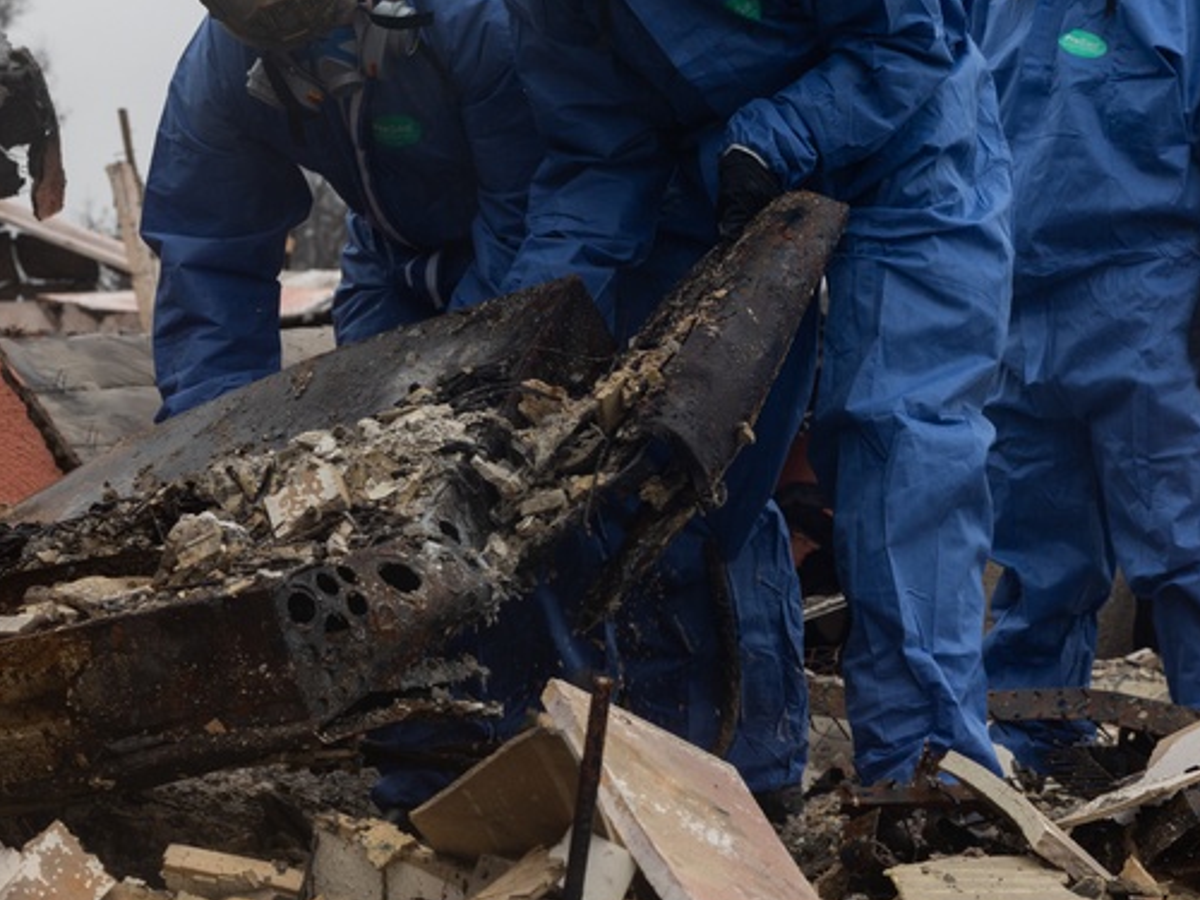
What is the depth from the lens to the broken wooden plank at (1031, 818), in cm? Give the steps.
Edges: (946, 753), (1106, 891)
Physical size parallel to the image plane ≈ 29.0 cm
Apparent size = √((1106 − 946)² + (891 − 753)²) = 211 px
Focal length ≈ 2190 px
Distance = focal length × physical size / apparent size = 2190 × 29.0 / 211 = 301.0 cm
